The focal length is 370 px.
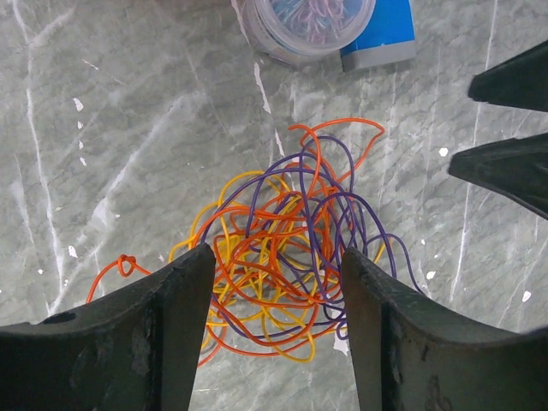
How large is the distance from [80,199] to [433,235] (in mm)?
241

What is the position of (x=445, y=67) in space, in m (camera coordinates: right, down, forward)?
(0.122, -0.098, 0.255)

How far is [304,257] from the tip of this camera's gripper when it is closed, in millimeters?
106

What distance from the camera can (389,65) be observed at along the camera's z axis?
0.24 metres

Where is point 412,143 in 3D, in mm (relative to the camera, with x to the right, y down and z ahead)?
(99, -44, 258)

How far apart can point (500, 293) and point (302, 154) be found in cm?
21.5

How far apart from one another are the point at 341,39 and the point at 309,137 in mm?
70

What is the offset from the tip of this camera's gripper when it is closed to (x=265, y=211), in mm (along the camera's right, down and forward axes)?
(-7, -14, 87)

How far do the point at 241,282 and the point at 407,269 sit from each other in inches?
4.99

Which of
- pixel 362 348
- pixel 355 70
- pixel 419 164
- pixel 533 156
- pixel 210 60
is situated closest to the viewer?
pixel 362 348

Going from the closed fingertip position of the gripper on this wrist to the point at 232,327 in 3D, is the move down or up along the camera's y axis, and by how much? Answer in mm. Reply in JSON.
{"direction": "down", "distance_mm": 62}

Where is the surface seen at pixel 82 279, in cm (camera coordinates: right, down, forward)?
(-11.2, 4.3, 22.0)

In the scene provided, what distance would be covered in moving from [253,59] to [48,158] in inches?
5.03

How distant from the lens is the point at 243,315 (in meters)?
0.25

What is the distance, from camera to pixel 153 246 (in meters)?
0.23

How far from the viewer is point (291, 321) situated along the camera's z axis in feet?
0.85

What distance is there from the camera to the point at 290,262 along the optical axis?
25.0cm

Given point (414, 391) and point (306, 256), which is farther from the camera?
point (306, 256)

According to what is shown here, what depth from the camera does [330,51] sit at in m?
0.18

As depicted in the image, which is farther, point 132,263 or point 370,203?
point 370,203

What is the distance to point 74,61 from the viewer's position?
0.659 feet

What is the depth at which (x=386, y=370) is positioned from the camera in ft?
0.26

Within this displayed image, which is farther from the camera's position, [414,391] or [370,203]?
[370,203]

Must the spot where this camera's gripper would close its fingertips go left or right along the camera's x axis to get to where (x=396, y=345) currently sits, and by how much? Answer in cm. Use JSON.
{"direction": "right", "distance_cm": 2.3}

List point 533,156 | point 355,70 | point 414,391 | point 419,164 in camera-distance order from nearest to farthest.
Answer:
point 414,391, point 533,156, point 355,70, point 419,164

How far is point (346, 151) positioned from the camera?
247 mm

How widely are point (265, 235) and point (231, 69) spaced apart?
0.10 meters
